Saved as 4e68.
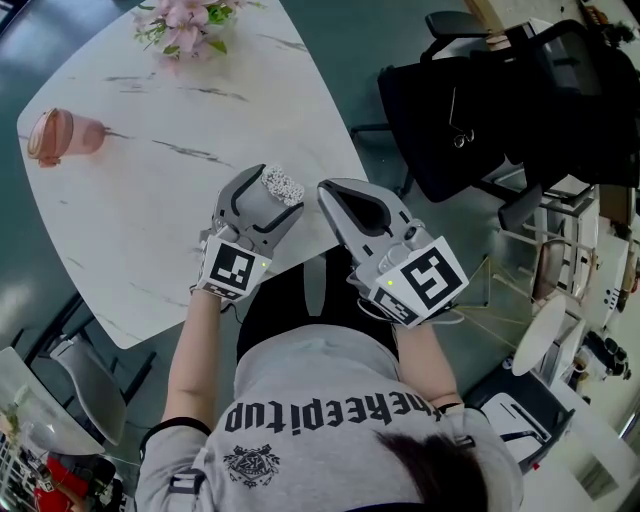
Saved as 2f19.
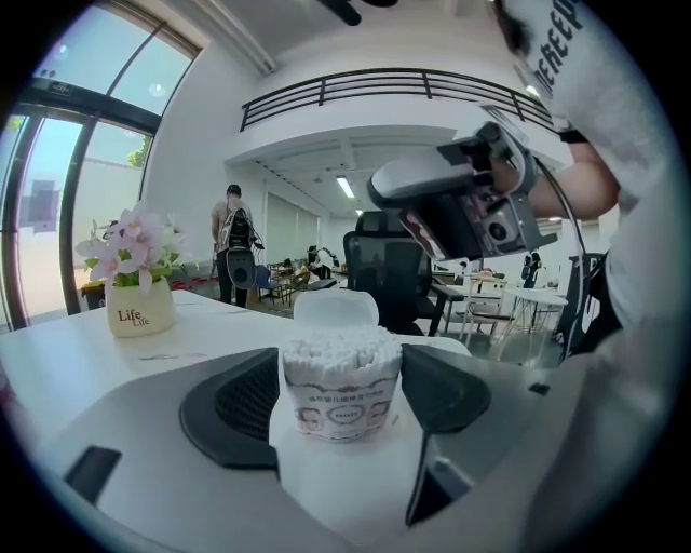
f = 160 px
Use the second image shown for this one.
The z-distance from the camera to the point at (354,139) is 208 centimetres.
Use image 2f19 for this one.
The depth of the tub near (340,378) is 7 centimetres.
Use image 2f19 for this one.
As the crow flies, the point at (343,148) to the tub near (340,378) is 279 centimetres.
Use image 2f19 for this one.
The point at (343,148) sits 211 centimetres from the camera.
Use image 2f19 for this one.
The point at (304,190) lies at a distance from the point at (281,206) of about 93 centimetres.
